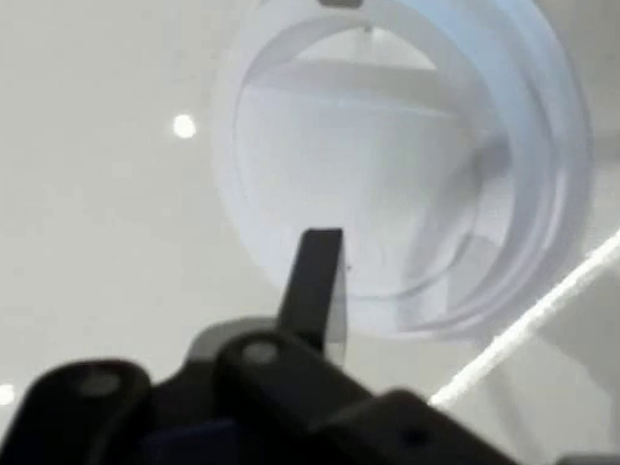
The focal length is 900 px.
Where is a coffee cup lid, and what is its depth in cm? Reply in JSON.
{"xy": [398, 144], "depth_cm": 19.5}
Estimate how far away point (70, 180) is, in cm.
25.9
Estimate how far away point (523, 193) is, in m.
0.188
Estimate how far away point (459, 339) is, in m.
0.212
